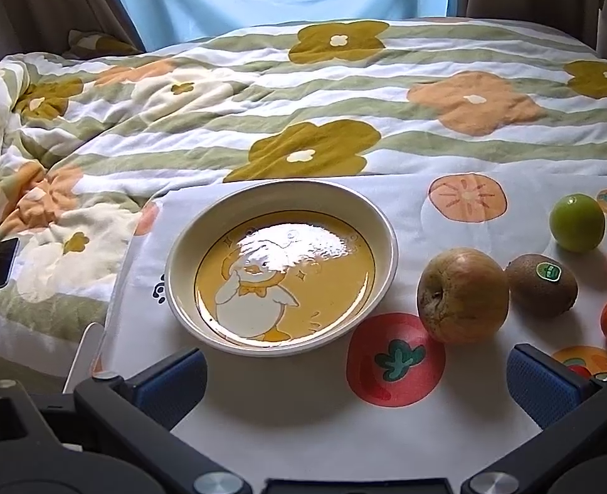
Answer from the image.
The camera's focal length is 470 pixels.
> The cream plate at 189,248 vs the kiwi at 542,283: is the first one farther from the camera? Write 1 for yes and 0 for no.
1
